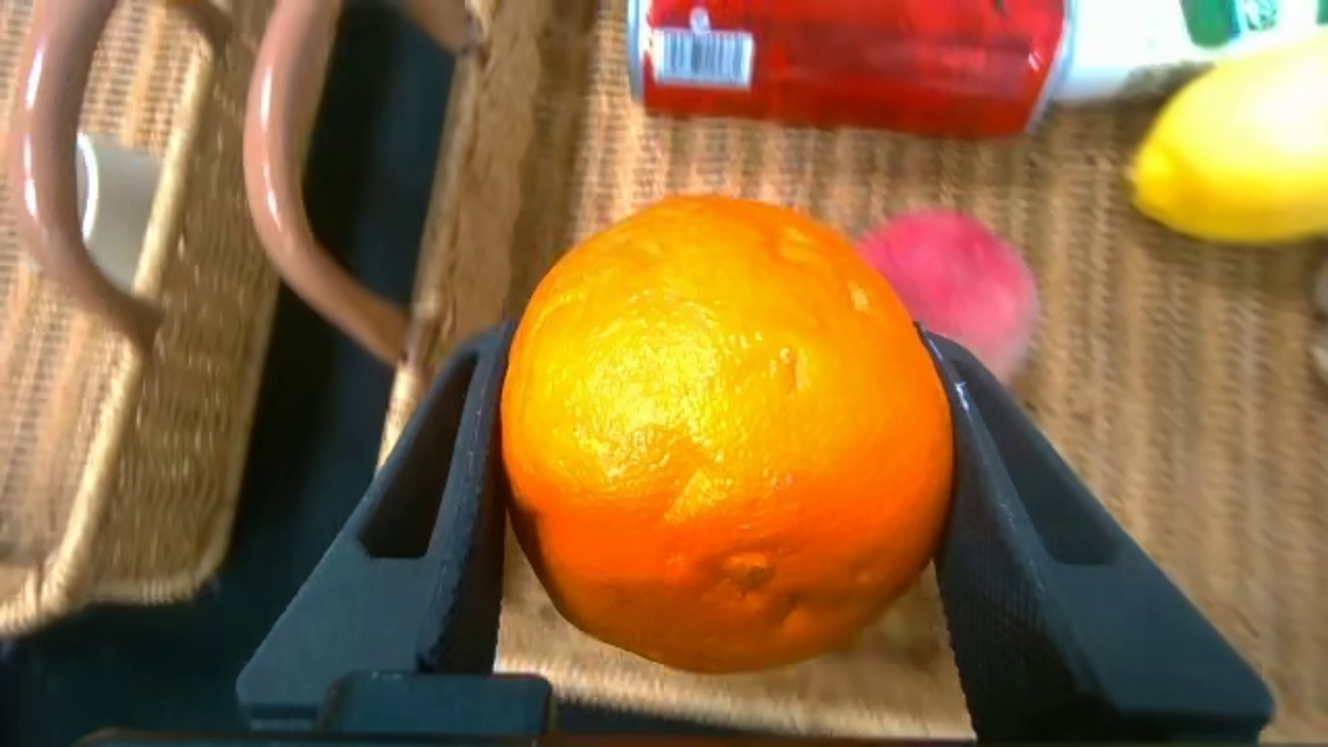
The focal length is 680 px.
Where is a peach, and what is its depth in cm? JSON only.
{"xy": [955, 281], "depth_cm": 20.1}
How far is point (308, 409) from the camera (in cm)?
28.1
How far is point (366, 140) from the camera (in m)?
0.300
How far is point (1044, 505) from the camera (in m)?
0.084
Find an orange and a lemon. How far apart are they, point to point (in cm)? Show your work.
Orange: at (727, 426), depth ≈ 7.6 cm
Lemon: at (1235, 156), depth ≈ 21.8 cm
Gap in the image plane ≈ 19.7 cm
Depth gap = 21.8 - 7.6 = 14.2 cm
Distance = √(gap in the image plane² + depth gap²) = √(19.7² + 14.2²) = 24.3 cm
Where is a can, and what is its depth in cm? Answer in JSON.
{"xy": [841, 52], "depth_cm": 23.4}
